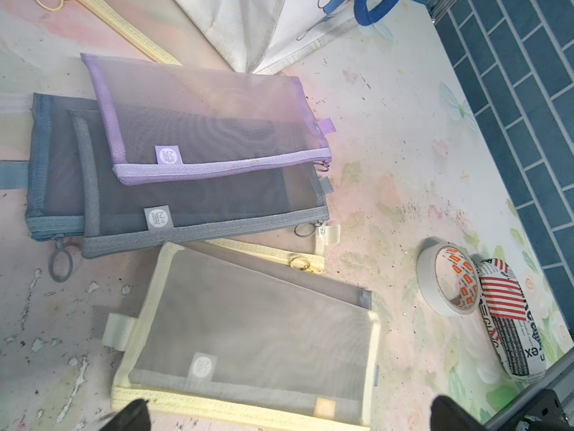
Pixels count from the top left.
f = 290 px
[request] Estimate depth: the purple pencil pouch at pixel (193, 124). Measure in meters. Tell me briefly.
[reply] It's 0.286 m away.
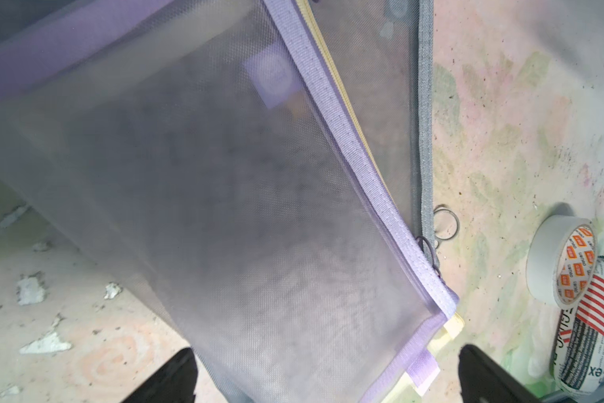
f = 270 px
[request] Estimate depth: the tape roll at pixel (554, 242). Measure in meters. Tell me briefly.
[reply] It's 0.270 m away.
